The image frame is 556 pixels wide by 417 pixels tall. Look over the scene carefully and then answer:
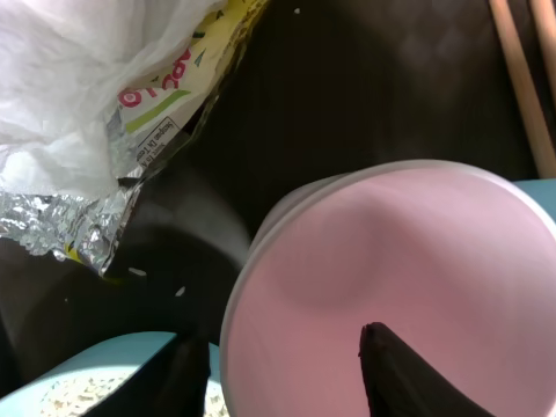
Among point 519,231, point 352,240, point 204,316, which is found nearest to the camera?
point 519,231

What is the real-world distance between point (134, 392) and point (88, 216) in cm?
7.1

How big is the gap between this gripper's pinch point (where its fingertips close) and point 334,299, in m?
0.045

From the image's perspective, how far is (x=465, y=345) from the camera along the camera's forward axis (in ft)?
0.310

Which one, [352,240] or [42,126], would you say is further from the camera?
[352,240]

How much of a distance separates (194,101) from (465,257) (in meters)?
0.086

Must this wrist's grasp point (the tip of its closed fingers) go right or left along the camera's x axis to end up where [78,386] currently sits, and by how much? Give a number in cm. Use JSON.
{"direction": "left", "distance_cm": 5.9}

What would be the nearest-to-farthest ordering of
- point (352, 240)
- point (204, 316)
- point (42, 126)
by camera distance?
point (42, 126) → point (352, 240) → point (204, 316)

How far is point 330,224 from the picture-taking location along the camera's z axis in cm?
13.7

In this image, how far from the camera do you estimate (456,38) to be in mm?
149

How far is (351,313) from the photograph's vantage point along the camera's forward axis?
0.440 ft

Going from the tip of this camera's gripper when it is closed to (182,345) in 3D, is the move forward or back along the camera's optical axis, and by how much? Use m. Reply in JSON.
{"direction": "back", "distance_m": 0.017}

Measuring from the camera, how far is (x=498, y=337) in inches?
3.44

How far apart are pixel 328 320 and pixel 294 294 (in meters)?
0.015

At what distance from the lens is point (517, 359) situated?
0.278ft

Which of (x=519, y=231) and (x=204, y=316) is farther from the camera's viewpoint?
(x=204, y=316)

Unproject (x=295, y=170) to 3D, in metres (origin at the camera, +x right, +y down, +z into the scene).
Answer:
(0.007, -0.015, 0.151)

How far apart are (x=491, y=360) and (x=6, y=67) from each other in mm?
156

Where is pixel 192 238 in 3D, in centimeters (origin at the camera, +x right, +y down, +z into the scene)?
(-3.4, 1.2, 15.1)

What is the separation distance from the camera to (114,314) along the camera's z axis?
153mm

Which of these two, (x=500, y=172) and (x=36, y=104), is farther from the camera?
(x=500, y=172)

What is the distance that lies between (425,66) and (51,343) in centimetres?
18.8

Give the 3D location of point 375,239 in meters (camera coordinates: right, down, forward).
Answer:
(0.034, 0.011, 0.130)

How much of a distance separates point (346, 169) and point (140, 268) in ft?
0.301

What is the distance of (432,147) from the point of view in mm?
155

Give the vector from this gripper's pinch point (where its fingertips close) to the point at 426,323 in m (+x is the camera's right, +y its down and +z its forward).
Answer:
(0.042, -0.001, 0.012)

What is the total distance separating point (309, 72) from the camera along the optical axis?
0.146 meters
